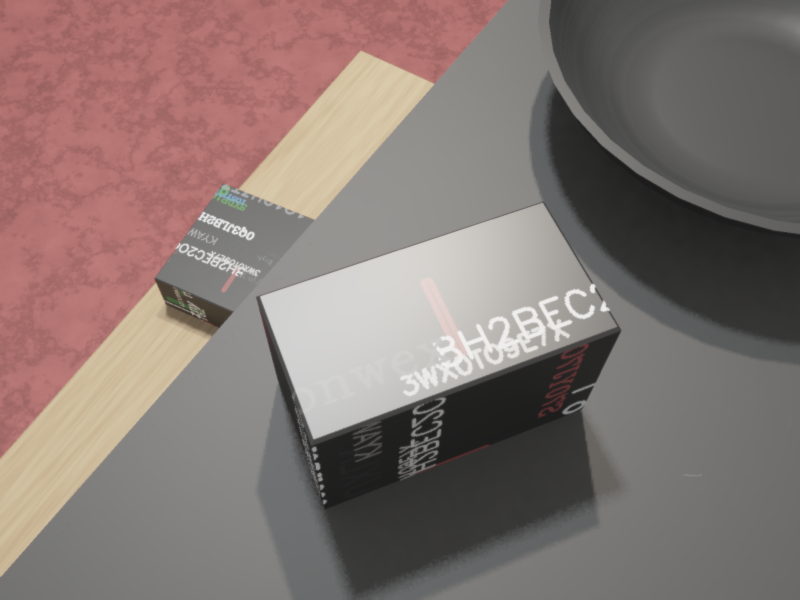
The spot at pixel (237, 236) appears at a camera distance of 23.8 inches.
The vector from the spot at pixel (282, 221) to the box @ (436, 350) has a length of 17.9 inches.
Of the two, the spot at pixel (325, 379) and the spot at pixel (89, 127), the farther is the spot at pixel (89, 127).
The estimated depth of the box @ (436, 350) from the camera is 6.7 inches.
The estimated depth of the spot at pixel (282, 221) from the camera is 24.1 inches.
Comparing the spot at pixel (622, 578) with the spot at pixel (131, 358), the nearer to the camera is the spot at pixel (622, 578).
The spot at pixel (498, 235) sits 7.3 inches from the camera.
